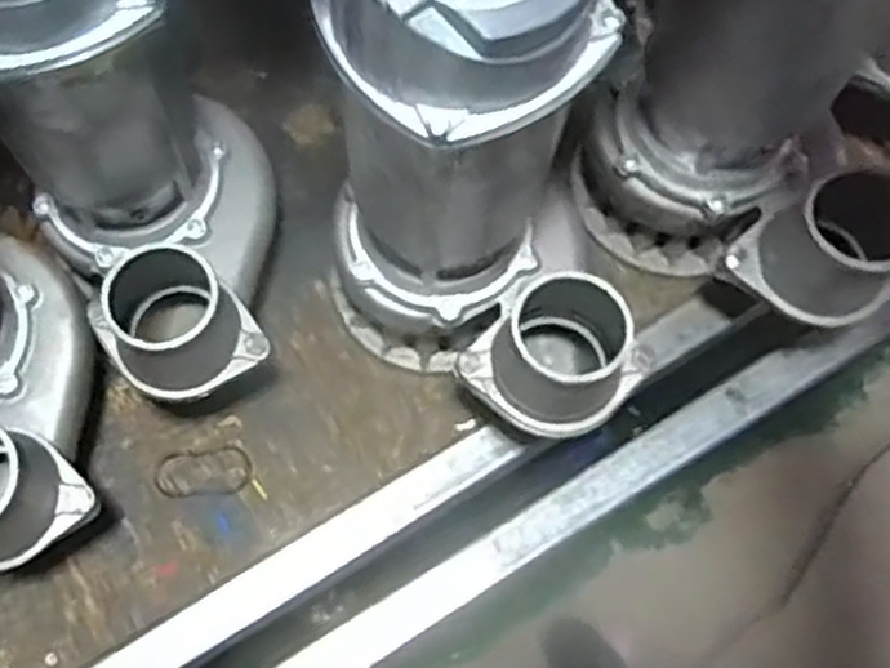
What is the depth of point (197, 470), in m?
0.710
